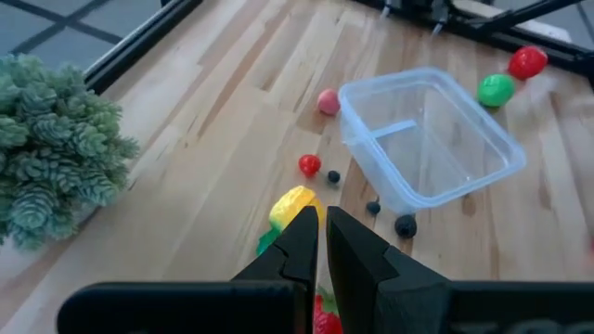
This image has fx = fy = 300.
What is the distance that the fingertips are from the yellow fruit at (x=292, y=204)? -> 17.2cm
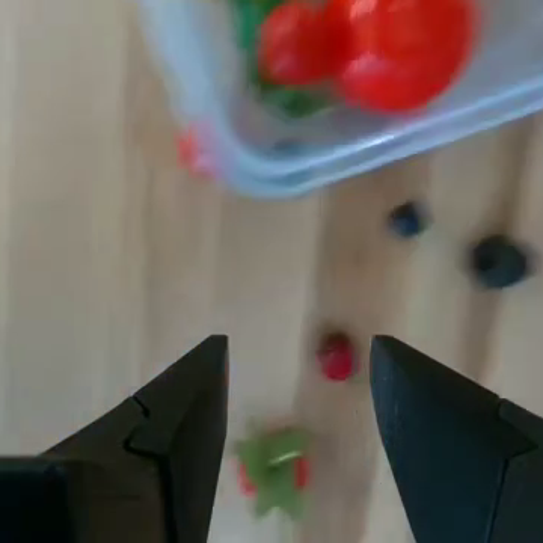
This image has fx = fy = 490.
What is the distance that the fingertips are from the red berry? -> 10.6cm
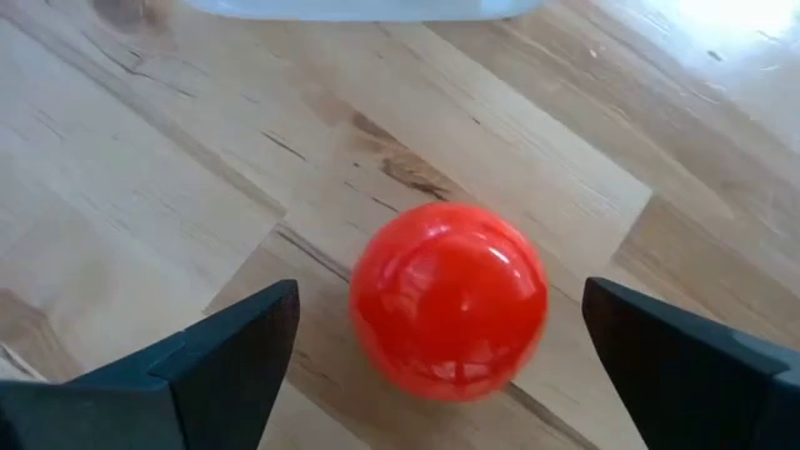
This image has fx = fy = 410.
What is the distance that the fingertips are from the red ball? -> 1.3cm
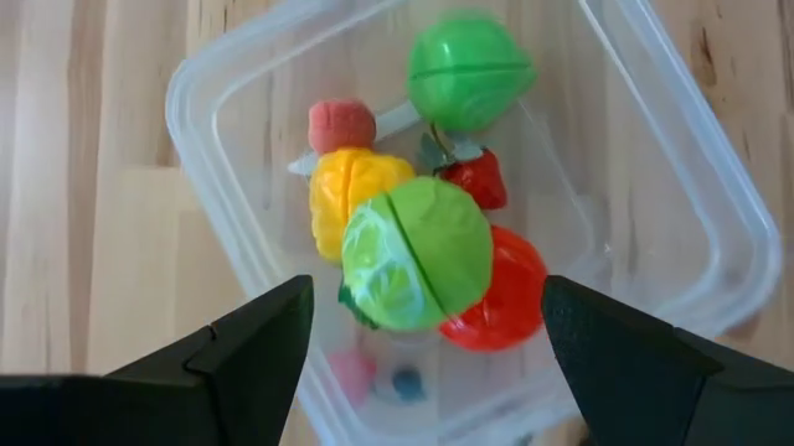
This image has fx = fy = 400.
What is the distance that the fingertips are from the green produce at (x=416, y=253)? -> 1.5cm
